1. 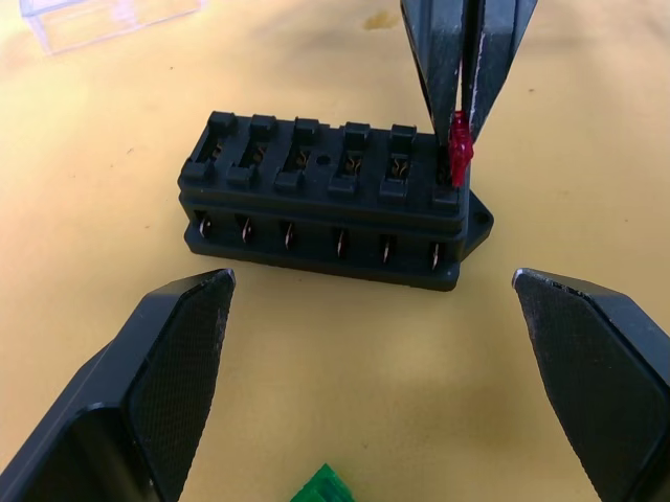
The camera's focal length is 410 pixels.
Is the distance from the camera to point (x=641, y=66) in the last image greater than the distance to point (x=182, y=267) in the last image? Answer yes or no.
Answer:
yes
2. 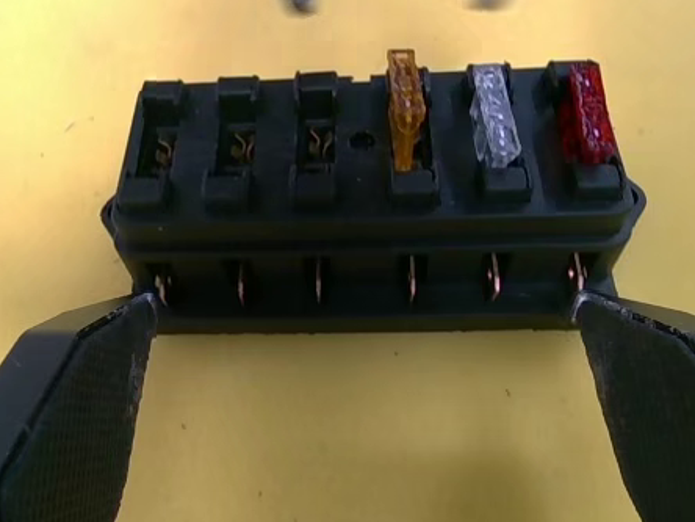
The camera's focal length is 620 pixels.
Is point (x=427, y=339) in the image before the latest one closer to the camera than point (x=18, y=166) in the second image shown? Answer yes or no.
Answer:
yes
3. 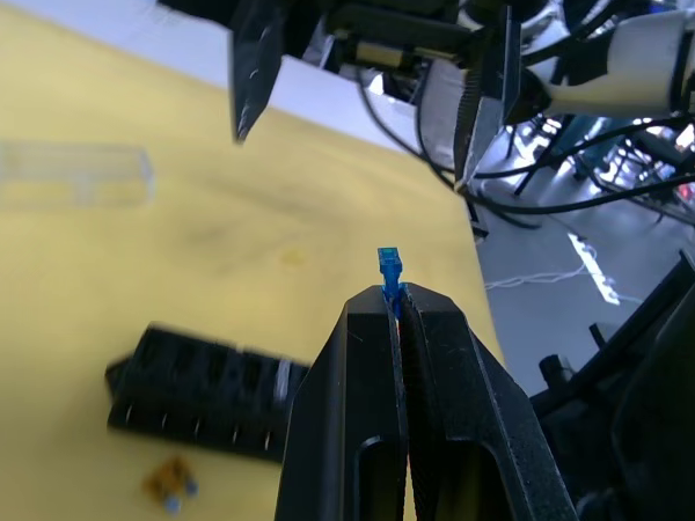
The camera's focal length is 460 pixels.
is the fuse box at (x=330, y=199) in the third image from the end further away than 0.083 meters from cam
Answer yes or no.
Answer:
yes
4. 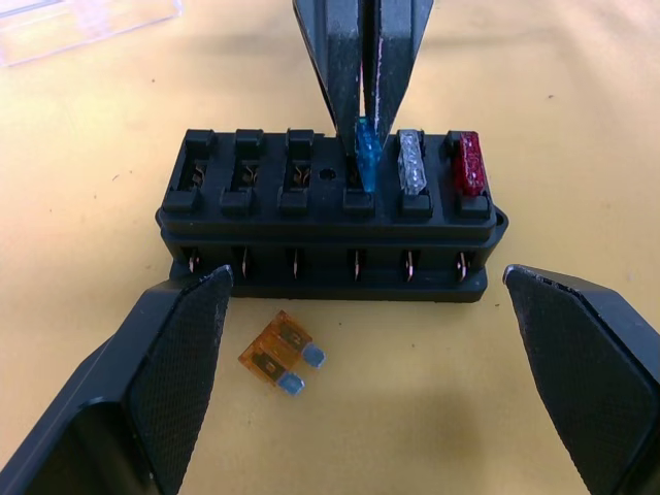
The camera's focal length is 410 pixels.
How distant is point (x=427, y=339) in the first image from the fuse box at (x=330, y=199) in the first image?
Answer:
~0.048 meters
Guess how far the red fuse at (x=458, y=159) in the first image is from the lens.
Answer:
~0.107 meters
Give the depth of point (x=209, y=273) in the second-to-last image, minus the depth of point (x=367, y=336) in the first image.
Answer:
0.167 meters
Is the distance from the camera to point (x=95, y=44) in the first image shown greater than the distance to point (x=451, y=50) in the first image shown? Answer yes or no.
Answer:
yes
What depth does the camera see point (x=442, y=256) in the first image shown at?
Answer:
~0.121 meters
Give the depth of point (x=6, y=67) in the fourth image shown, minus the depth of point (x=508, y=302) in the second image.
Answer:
0.077 meters
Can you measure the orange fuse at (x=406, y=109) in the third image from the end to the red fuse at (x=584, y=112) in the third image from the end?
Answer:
~0.030 meters
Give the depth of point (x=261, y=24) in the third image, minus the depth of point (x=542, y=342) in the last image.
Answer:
0.084 meters
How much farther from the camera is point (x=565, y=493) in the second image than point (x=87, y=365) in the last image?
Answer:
0.044 meters
